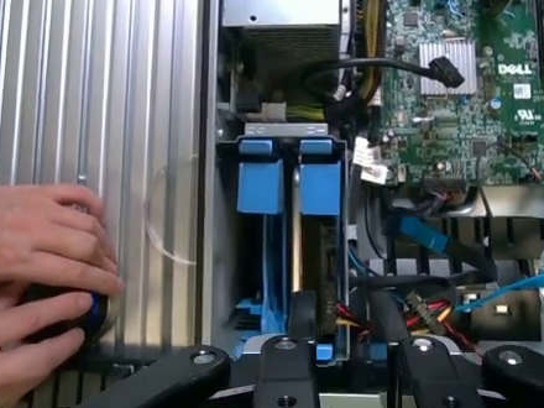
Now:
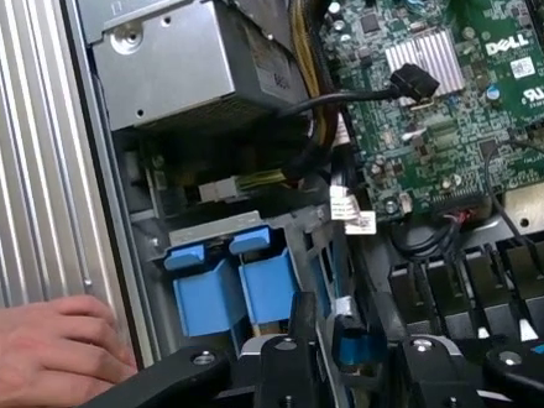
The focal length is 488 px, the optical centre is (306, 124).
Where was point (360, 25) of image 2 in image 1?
[402, 18]
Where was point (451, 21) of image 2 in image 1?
[476, 38]
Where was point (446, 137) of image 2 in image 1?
[448, 130]
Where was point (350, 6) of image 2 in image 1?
[398, 1]
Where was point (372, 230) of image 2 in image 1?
[382, 181]
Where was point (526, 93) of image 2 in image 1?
[519, 112]
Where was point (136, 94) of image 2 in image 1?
[253, 2]
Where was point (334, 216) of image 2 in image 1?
[355, 161]
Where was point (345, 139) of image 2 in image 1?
[378, 102]
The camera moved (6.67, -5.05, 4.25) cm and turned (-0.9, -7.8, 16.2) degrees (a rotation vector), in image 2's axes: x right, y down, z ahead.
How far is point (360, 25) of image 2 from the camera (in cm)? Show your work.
In image 1: (402, 18)
Lens distortion: small
With the camera's turn undone = (402, 18) rotated by (0.9, 7.8, -16.2) degrees = (437, -27)
Disparity in x = 437 - 360 = 77 px
Pixels from centre = 437 - 306 = 131 px
Depth = (focal length * move right - pixels from centre * move ahead) / disparity = (488 * 6.67 - 131 * 4.25) / 77 = (3254.96 - 556.75) / 77 = 2698.21 / 77 = 35.0 cm
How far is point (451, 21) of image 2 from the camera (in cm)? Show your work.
In image 1: (476, 38)
Lens distortion: small
With the camera's turn undone = (476, 38) rotated by (0.9, 7.8, -16.2) degrees = (520, -31)
Disparity in x = 520 - 451 = 69 px
Pixels from centre = 520 - 306 = 214 px
Depth = (focal length * move right - pixels from centre * move ahead) / disparity = (488 * 6.67 - 214 * 4.25) / 69 = (3254.96 - 909.5) / 69 = 2345.46 / 69 = 34.0 cm
